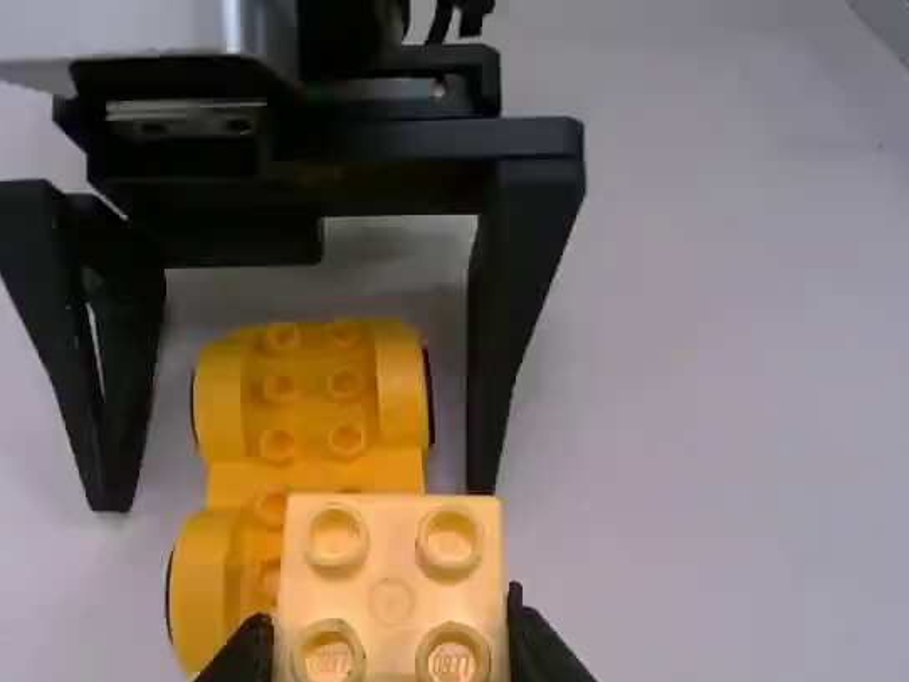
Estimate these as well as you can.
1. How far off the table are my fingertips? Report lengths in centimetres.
6.1 cm
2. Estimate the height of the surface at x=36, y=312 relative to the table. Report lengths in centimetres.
5.0 cm
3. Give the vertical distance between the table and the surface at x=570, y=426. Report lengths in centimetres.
0.0 cm
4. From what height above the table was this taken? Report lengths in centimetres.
16.0 cm
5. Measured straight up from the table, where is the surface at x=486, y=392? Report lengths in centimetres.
3.7 cm
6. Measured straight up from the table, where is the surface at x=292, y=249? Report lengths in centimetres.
2.6 cm
